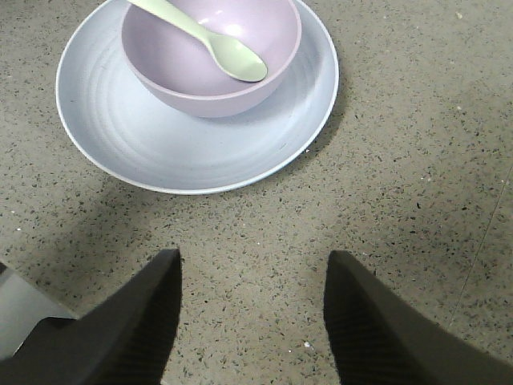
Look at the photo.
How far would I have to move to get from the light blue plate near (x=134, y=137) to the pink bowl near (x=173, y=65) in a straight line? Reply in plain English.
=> They're about 7.2cm apart.
